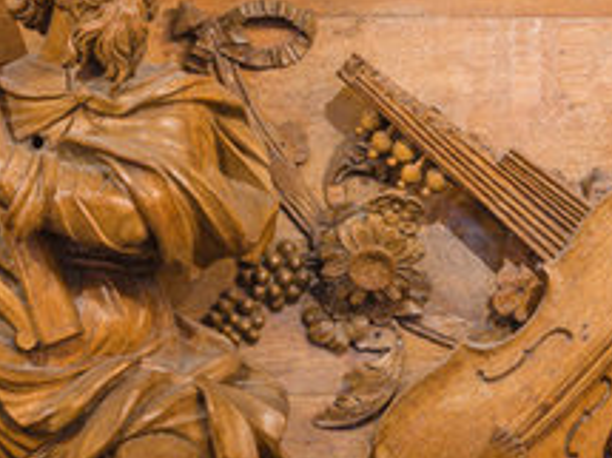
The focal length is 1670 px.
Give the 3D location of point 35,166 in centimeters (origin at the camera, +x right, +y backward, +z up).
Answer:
(-23, -143, 5)

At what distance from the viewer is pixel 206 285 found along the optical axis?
1618 millimetres

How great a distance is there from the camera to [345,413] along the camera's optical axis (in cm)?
162

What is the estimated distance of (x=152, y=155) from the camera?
1441mm

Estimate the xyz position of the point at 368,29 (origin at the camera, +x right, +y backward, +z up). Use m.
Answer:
(0.06, -1.68, 0.19)

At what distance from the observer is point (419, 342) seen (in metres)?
1.66

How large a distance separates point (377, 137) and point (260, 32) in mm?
156

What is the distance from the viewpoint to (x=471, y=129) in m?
1.70

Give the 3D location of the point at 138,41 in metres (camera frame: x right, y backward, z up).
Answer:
(-0.15, -1.50, 0.17)

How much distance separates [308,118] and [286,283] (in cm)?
17

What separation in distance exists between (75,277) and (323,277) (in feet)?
0.86

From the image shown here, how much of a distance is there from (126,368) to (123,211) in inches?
5.6

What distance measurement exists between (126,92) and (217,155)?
10cm

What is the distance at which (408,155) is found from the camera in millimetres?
1645

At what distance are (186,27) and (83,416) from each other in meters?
0.41

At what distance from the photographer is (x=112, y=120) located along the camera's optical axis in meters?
1.49

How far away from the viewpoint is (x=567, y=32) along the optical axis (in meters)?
1.72

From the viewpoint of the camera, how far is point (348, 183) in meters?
1.66
